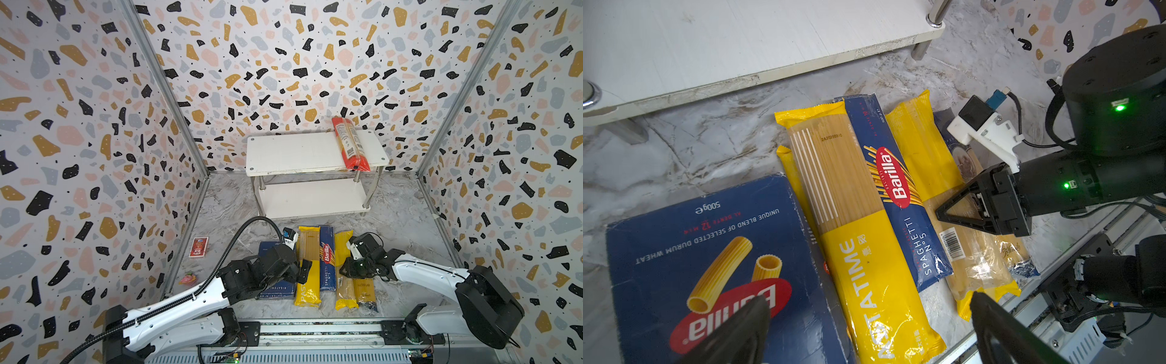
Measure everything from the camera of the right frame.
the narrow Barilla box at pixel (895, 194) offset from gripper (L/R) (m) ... 0.032 right
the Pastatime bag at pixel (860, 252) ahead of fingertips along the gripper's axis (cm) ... 10.4
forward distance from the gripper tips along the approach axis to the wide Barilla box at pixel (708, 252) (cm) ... 6.7
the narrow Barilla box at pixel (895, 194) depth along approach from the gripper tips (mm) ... 170
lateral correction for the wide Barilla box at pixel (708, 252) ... left
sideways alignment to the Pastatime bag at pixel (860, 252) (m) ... 0.011 left
